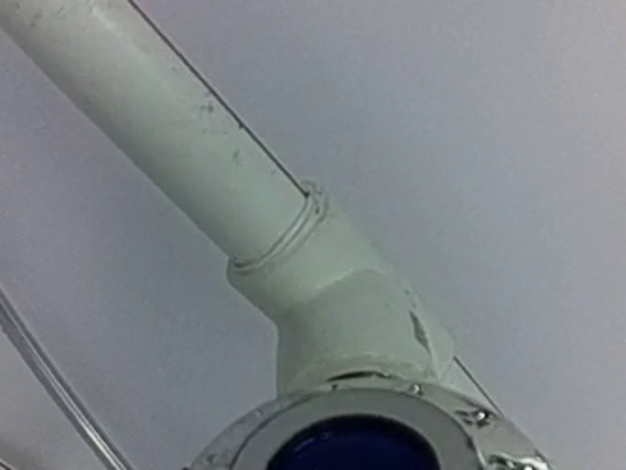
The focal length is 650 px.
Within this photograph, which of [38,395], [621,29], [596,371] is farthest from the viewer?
[38,395]

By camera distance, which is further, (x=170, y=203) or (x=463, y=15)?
(x=170, y=203)

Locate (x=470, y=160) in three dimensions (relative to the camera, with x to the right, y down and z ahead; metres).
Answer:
(0.133, -0.064, 0.536)

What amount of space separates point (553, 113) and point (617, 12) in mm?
109

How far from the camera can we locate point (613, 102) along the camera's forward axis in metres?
0.504

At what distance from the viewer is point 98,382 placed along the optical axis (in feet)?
2.081

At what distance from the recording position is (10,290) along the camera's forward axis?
0.639m

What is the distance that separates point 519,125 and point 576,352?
0.209 metres

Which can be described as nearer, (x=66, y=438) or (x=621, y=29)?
(x=621, y=29)

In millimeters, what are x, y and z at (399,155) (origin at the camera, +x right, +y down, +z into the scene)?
(73, -68, 547)

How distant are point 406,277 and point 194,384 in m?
0.232

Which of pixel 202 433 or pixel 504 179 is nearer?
pixel 504 179

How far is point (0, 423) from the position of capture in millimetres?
517

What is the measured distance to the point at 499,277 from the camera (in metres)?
0.545

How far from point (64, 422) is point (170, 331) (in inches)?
5.53

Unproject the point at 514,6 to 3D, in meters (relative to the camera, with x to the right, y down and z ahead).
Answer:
(0.166, -0.197, 0.510)

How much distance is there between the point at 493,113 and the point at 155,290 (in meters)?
0.349

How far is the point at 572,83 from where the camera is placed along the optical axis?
0.509 m

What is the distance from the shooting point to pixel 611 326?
53.1 cm

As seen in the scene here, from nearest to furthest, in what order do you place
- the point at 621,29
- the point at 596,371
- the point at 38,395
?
the point at 621,29
the point at 596,371
the point at 38,395

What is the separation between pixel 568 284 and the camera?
0.533m

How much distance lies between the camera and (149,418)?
629mm

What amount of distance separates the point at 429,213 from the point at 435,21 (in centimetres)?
16.5
